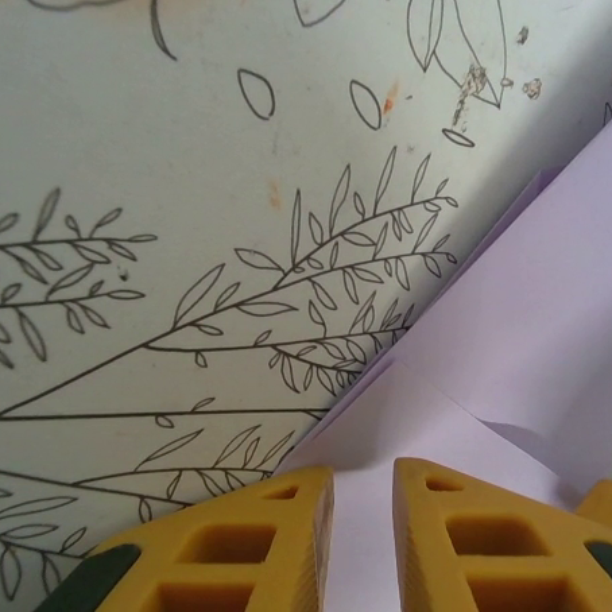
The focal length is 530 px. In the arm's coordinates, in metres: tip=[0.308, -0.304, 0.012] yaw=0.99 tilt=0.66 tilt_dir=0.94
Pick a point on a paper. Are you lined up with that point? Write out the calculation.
Paper: pixel (401, 417)
Going straight down, the gripper lands at: (352, 479)
Offset right in the image ≈ 0.011 m
Offset up in the image ≈ 0.009 m
Image right, in the arm's axes = (cos(yaw), sin(yaw)) = (cos(0.99), sin(0.99)) = (0.549, 0.836)
Image up, in the arm's axes = (-sin(yaw), cos(yaw)) = (-0.836, 0.549)
Move = offset right * image right + offset up * image up = 0.011 * (0.549, 0.836) + 0.009 * (-0.836, 0.549) = (-0.001, 0.014) m
New position = tip + move = (0.308, -0.304) + (-0.001, 0.014) = (0.307, -0.290) m
Length of the move = sqrt((-0.001)^2 + 0.014^2) = 0.014 m
Lined up (within 0.02 m)? 0.014 < 0.02, so yes
